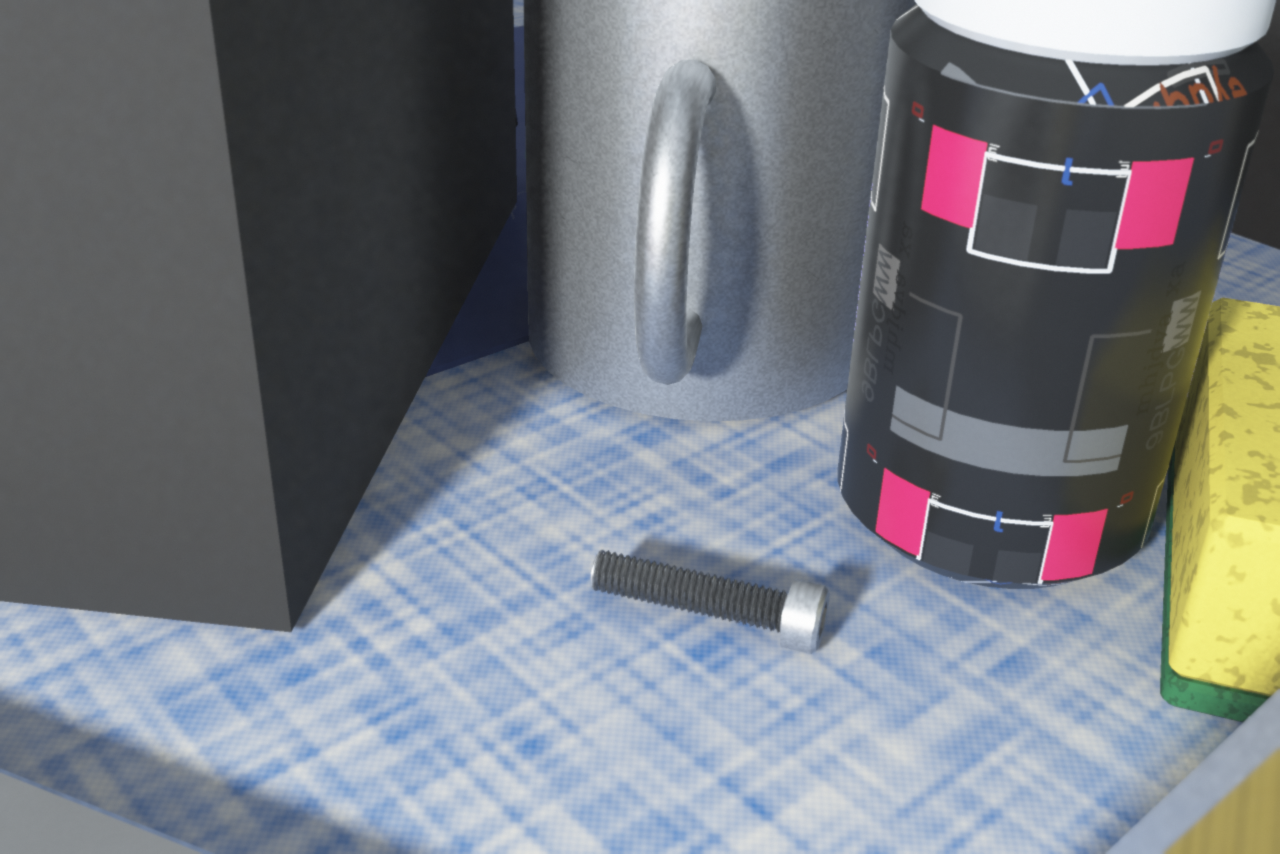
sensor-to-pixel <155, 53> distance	19.8 cm
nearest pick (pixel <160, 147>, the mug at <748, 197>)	pixel <160, 147>
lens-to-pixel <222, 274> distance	21.5 cm
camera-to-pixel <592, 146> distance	29.3 cm
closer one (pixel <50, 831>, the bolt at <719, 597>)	pixel <50, 831>
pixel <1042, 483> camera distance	25.1 cm
